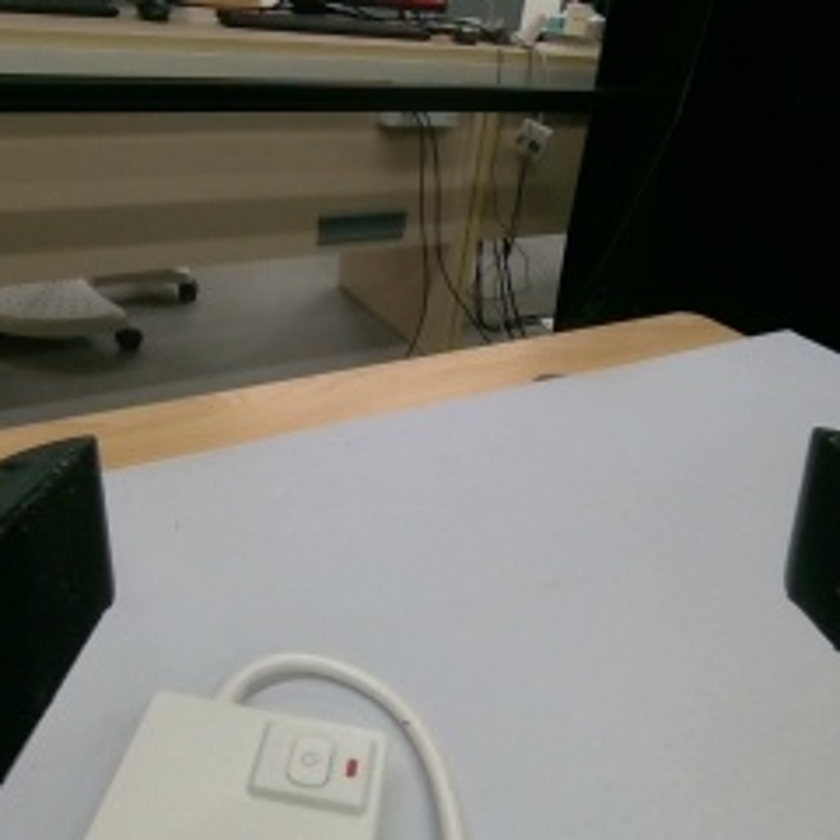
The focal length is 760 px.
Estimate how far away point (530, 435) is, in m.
0.494
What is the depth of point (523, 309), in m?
2.008
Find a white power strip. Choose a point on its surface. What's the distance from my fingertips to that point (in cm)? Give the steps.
Where the fingertips would meet: at (432, 470), depth ≈ 11.4 cm
White power strip: at (236, 771), depth ≈ 24.6 cm
Forward = object depth − fingertip depth = 24.6 − 11.4 = 13.2 cm
Right of the fingertips ≈ -5.2 cm
Down from the fingertips ≈ 10.7 cm
Straight-line distance = √(forward² + right² + down²) = √(13.2² + (-5.2)² + 10.7²) = 17.8 cm
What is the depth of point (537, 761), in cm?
28.8
